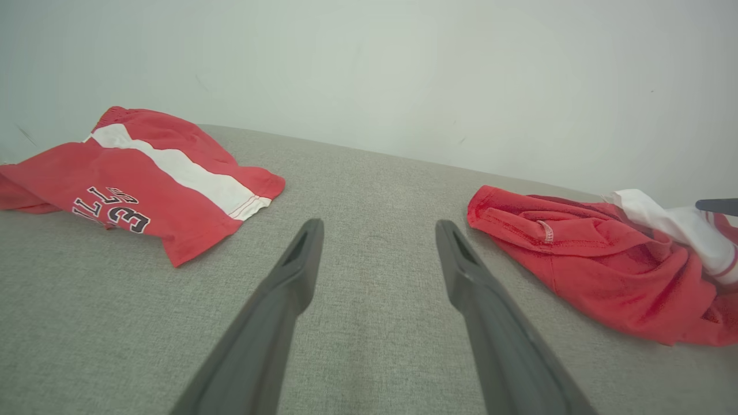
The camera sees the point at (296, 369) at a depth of seventeen centimetres.
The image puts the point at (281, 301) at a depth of seven centimetres.
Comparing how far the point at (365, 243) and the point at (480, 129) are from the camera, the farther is the point at (480, 129).
